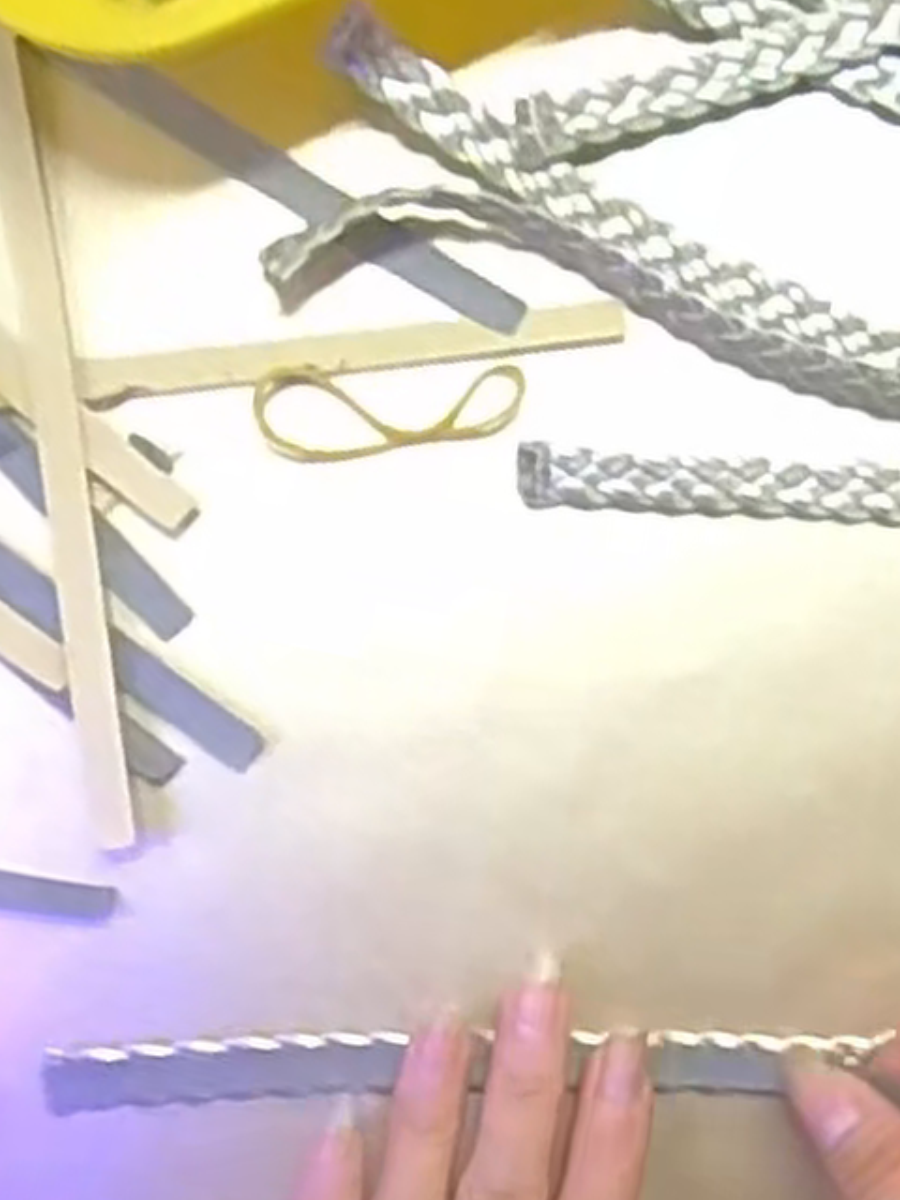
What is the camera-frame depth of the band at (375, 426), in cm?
29.2
